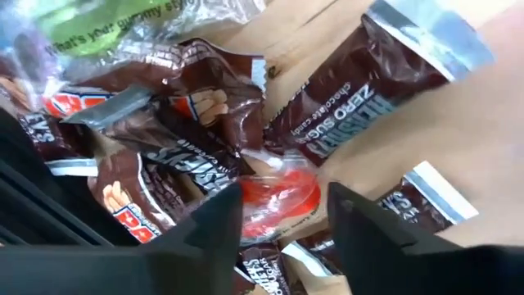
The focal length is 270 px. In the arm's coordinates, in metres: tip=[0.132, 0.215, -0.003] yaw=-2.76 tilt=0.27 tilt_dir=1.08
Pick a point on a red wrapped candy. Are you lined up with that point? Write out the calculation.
Red wrapped candy: at (278, 197)
Where the gripper would land: (288, 195)
Error right in the image ≈ -0.003 m
Error up in the image ≈ 0.003 m
Image right, in the arm's axes = (cos(yaw), sin(yaw)) = (cos(-2.76), sin(-2.76)) = (-0.928, -0.372)
Image up, in the arm's axes = (-sin(yaw), cos(yaw)) = (0.372, -0.928)
Move = error right × image right + error up × image up = -0.003 × (-0.928, -0.372) + 0.003 × (0.372, -0.928) = (0.004, -0.002) m
New position = tip + move = (0.132, 0.215) + (0.004, -0.002) = (0.136, 0.213) m
Length of the move = √(0.004² + (-0.002)²) = 0.004 m
Lined up (within 0.02 m)? 0.004 < 0.02, so yes
